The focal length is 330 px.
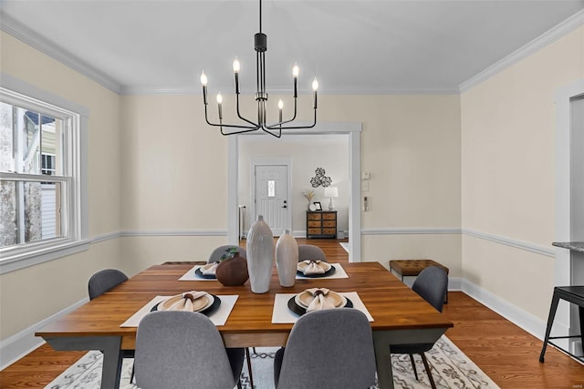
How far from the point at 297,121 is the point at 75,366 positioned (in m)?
3.13

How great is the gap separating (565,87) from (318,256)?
7.43ft

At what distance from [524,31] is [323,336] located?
2792 millimetres

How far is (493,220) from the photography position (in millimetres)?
3355

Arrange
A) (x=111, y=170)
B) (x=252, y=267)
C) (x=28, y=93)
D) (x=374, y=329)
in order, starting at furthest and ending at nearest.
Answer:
(x=111, y=170) > (x=28, y=93) > (x=252, y=267) > (x=374, y=329)

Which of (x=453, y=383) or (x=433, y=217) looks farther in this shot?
(x=433, y=217)

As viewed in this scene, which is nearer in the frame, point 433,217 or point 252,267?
point 252,267

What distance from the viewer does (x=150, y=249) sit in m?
3.92

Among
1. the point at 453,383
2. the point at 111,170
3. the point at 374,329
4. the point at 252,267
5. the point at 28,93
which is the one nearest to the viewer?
the point at 374,329

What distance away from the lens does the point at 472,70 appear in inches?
132

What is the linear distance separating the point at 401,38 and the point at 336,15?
2.22ft

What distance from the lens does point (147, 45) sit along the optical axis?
2.72 meters

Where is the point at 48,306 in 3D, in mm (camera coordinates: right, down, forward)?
(-2045, 944, 2734)

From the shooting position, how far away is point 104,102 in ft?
11.7

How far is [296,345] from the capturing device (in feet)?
4.00

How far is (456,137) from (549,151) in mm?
1371

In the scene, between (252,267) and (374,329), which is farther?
(252,267)

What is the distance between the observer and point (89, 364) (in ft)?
7.67

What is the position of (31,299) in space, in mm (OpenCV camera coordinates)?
(-2046, 824, 2555)

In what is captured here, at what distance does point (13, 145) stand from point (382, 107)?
3630mm

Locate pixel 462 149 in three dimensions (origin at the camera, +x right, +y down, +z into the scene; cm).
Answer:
(206, -54, 394)

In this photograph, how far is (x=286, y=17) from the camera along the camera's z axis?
7.54 ft

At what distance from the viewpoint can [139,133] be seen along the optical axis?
3896mm
